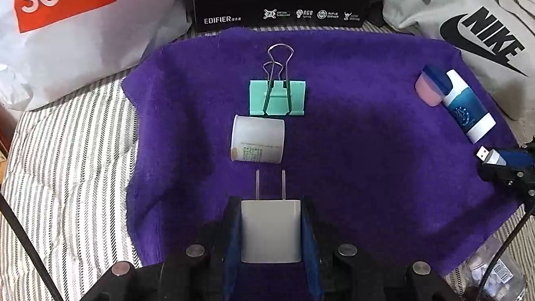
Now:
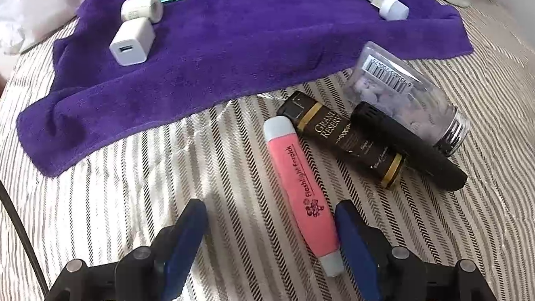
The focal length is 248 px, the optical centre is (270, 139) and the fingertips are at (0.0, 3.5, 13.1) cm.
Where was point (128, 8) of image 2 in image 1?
[244, 139]
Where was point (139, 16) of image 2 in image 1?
[263, 161]
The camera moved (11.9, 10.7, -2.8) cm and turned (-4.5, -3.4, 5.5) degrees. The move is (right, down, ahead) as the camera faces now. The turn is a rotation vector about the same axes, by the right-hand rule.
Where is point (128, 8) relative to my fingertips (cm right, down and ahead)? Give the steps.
Match in image 1: (244, 139)
Lens distortion: too large to triangulate
Depth: about 17.2 cm
Right of the camera: about -12.6 cm
Down from the camera: about -11.7 cm
Offset = (right, down, depth) - fingertips = (-12.6, -11.7, 17.2) - (0.0, 3.5, 13.1) = (-12.6, -15.2, 4.1) cm
Between the fingers? no
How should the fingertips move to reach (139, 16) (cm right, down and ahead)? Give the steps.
Match in image 1: (263, 161)
Lens distortion: too large to triangulate
Depth: about 17.7 cm
Right of the camera: about -11.5 cm
Down from the camera: about -10.8 cm
Offset = (right, down, depth) - fingertips = (-11.5, -10.8, 17.7) - (0.0, 3.5, 13.1) = (-11.5, -14.3, 4.6) cm
Between the fingers? no
